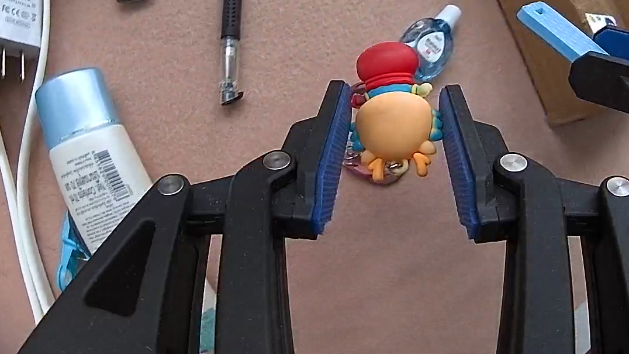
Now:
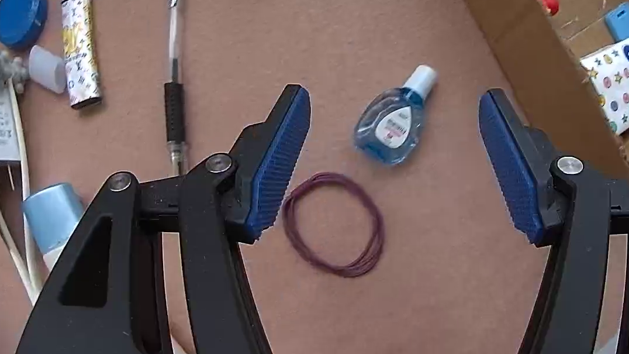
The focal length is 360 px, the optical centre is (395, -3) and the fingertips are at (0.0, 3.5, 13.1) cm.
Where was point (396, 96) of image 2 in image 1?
[430, 24]
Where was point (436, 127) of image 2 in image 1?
[458, 58]
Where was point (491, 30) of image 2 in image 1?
out of view
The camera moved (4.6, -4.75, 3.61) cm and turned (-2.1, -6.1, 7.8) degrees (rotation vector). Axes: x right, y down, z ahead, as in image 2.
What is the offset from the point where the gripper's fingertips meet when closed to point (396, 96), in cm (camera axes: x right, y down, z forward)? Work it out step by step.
Match in image 1: (430, 24)
Lens distortion: small
Corrected for the turn = (430, 24) rotated by (2.1, 6.1, -7.8) degrees = (472, 3)
Disparity in y = 3 - 96 = -93 px
Pixels from centre = 3 - (-3) = 6 px
Depth = (focal length * move down - pixels from centre * move ahead) / disparity = (360 * (-4.75) - 6 * 3.61) / (-93) = (-1710 - 21.66) / (-93) = -1731.66 / (-93) = 18.6 cm
Right of the camera = (x - centre x) * depth / focal length = (396 - 395) * 18.6 / 360 = 0.1 cm
Down from the camera = (y - centre y) * depth / focal length = (96 - (-3)) * 18.6 / 360 = 5.1 cm
From the fingertips = (right, down, depth) - fingertips = (0.1, 5.1, 18.6) - (0.0, 3.5, 13.1) = (0.1, 1.6, 5.5) cm
Between the fingers? no
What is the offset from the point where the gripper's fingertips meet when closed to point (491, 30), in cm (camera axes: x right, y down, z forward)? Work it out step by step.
Match in image 1: out of view, so can't triangulate
Depth by eye ~ 21.0 cm
Right of the camera ~ 5.8 cm
Down from the camera ~ 2.0 cm
From the fingertips = (right, down, depth) - fingertips = (5.8, 2.0, 21.0) - (0.0, 3.5, 13.1) = (5.8, -1.5, 7.9) cm
Between the fingers? no
